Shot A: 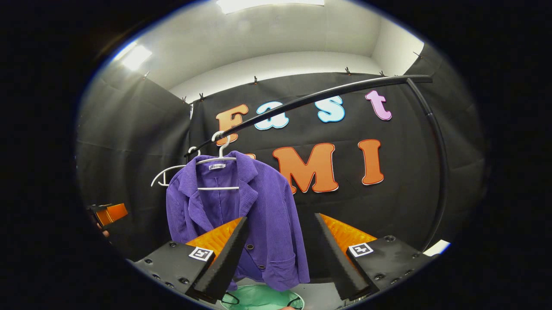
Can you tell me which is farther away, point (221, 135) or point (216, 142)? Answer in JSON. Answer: {"estimate": "point (216, 142)"}
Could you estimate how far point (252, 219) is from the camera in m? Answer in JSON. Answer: {"estimate_m": 0.367}
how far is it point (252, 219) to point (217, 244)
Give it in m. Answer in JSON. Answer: {"estimate_m": 0.315}
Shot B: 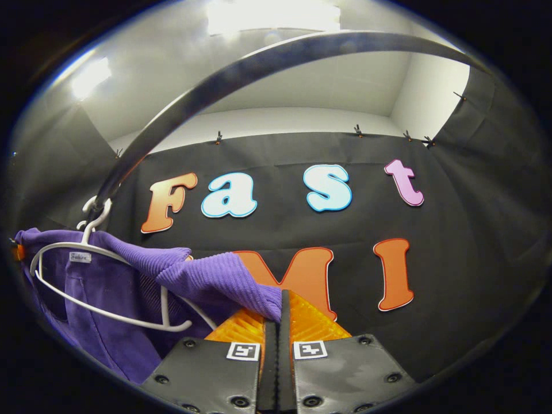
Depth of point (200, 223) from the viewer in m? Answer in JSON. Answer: {"estimate_m": 0.546}
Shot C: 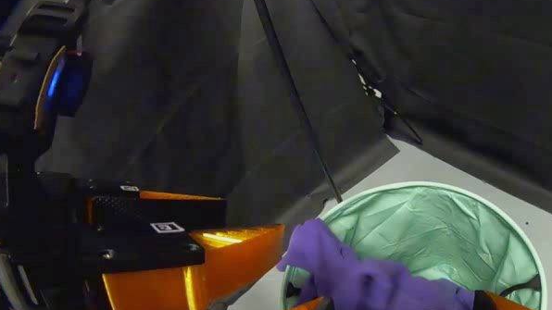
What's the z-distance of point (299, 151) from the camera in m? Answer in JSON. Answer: {"estimate_m": 1.083}
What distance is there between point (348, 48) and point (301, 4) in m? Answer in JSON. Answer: {"estimate_m": 0.242}
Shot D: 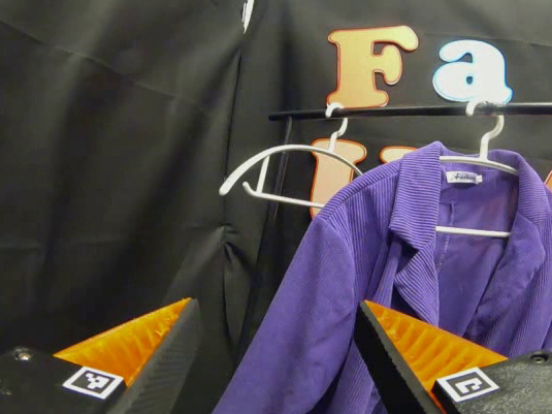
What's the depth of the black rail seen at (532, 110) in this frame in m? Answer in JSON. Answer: {"estimate_m": 0.289}
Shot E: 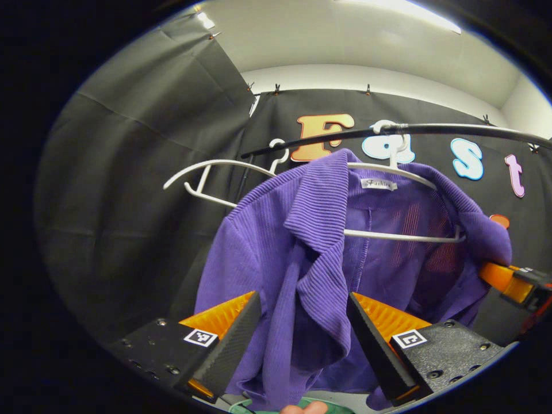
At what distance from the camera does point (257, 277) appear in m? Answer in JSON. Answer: {"estimate_m": 0.171}
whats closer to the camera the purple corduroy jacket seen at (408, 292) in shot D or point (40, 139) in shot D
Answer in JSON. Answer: {"estimate": "purple corduroy jacket seen at (408, 292) in shot D"}
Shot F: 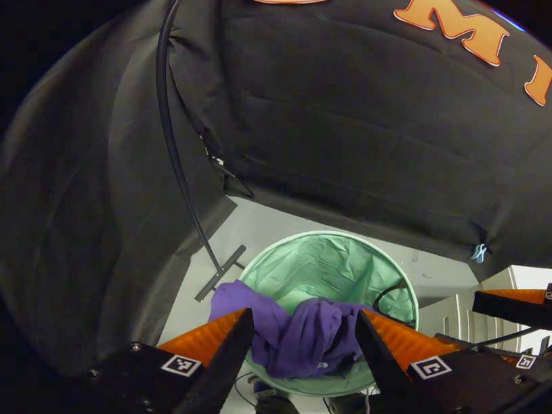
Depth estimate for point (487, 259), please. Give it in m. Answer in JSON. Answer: {"estimate_m": 0.741}
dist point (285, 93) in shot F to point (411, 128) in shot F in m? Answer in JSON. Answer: {"estimate_m": 0.380}
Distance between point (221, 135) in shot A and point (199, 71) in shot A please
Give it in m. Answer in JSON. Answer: {"estimate_m": 2.469}
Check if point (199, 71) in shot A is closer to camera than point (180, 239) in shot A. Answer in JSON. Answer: {"estimate": false}
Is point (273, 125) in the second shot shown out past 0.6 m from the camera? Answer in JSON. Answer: {"estimate": true}
